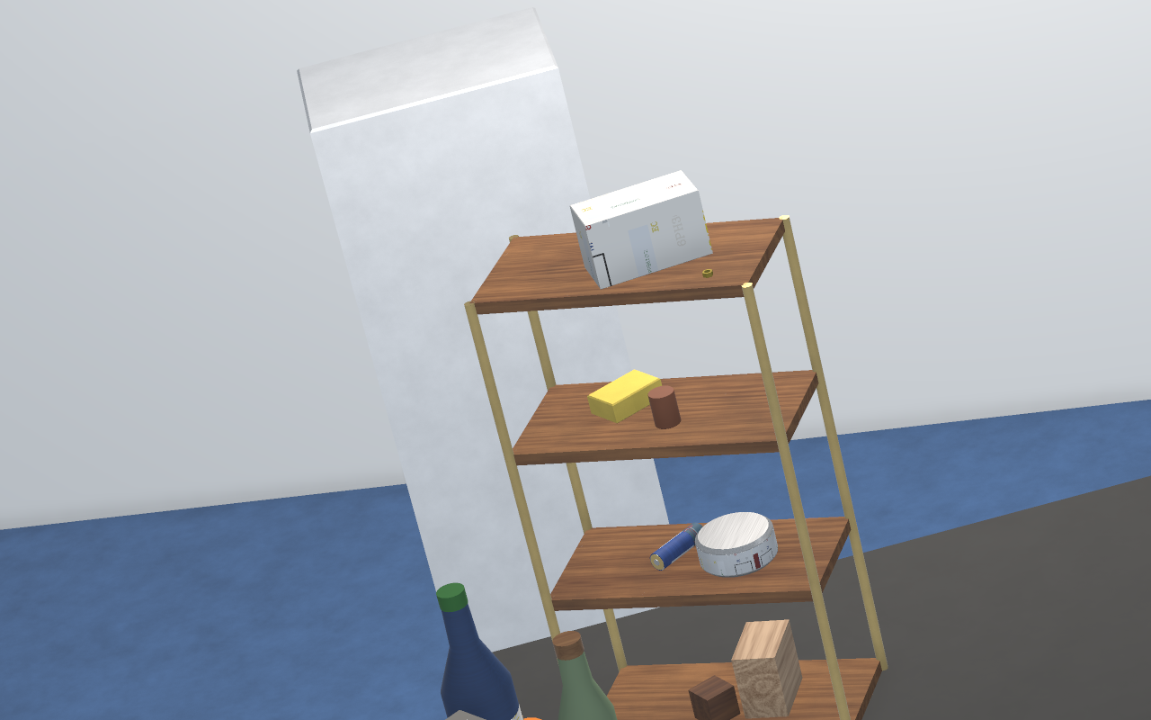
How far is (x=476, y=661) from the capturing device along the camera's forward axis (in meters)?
4.09

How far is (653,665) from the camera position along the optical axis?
4.42 meters

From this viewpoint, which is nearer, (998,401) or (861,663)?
(861,663)

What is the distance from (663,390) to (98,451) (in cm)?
292.4

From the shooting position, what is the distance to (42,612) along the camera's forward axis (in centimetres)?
669.2

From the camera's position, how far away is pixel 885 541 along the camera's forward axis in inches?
246.68

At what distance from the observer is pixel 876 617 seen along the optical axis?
429.9 cm

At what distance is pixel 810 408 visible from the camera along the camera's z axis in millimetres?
6608

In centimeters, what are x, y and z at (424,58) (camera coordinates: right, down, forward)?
(-21.6, -43.3, 566.4)

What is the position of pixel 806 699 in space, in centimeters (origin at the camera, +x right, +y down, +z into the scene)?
(25.0, 36.8, 428.2)

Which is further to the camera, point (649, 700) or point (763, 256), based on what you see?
point (649, 700)

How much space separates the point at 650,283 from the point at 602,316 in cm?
166.9

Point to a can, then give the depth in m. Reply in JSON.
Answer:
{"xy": [736, 544], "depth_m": 4.174}

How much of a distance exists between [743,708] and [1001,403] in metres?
2.35

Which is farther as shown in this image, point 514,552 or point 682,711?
point 514,552

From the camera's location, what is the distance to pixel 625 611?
5895 millimetres

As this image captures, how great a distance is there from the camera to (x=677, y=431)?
4.12 m

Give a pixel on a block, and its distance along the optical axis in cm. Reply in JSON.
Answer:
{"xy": [714, 700], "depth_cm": 426.1}

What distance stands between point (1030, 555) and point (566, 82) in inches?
82.96
